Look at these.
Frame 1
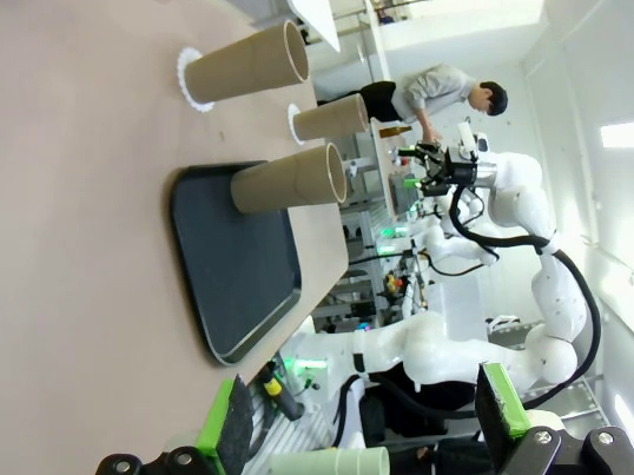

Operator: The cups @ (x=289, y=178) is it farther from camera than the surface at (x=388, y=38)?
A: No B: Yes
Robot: A
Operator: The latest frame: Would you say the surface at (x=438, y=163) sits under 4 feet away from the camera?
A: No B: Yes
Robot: B
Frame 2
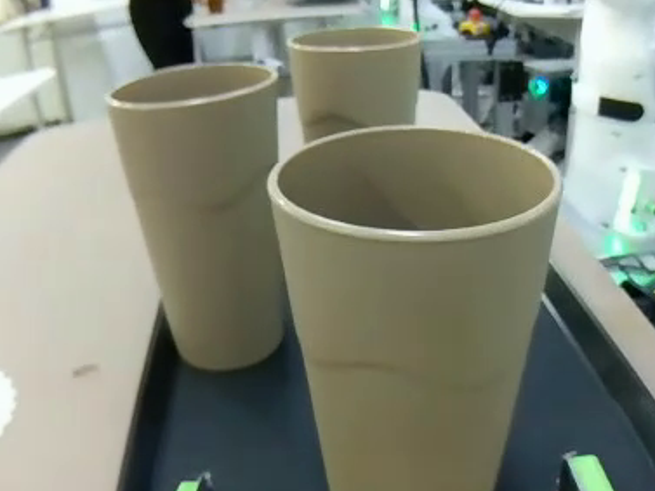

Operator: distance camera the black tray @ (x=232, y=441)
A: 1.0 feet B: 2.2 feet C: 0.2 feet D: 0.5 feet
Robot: A
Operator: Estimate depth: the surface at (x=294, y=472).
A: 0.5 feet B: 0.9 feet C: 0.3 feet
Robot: B
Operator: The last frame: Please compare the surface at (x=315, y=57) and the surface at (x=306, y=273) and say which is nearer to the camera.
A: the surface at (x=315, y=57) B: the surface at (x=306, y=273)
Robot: B
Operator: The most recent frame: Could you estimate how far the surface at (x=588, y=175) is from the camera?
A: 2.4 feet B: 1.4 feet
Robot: A
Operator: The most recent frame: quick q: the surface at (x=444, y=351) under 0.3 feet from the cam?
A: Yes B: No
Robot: B
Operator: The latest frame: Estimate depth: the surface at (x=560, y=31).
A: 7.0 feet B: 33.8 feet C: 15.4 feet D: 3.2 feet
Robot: A
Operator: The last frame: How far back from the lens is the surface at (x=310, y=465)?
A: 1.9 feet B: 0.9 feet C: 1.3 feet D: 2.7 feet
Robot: B
